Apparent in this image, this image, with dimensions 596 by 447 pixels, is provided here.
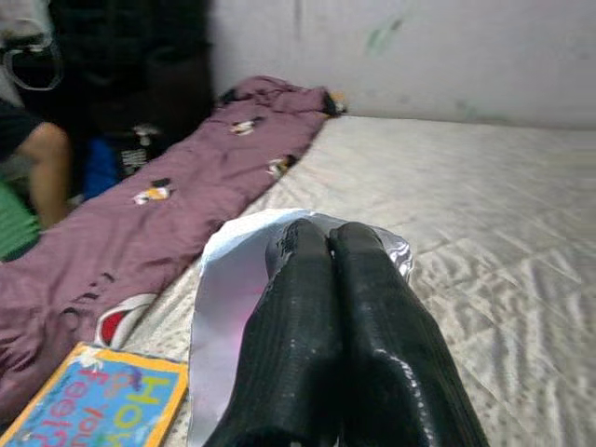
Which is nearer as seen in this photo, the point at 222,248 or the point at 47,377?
the point at 222,248

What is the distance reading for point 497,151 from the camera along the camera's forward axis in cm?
105.0

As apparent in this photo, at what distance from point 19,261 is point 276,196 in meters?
0.545

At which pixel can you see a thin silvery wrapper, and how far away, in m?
(224, 298), 0.102 m

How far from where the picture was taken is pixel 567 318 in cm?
55.6

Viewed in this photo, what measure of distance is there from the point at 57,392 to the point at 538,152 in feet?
3.885

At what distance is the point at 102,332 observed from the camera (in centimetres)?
57.5

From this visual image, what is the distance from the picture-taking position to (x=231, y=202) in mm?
868

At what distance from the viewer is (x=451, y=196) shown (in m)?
0.867

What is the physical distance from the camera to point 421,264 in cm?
67.7

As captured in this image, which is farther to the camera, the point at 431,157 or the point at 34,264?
the point at 431,157

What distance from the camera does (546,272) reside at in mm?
640

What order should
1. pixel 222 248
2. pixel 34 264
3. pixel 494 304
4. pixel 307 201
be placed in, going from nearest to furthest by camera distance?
pixel 222 248 < pixel 494 304 < pixel 34 264 < pixel 307 201

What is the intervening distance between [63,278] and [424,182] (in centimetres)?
79.7

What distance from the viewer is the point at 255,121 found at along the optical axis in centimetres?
127.3

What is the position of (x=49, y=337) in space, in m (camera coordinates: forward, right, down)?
(0.525, -0.345, 0.164)

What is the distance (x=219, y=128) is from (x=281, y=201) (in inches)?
19.12

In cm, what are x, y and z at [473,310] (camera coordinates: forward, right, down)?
(58.0, 26.9, 13.9)
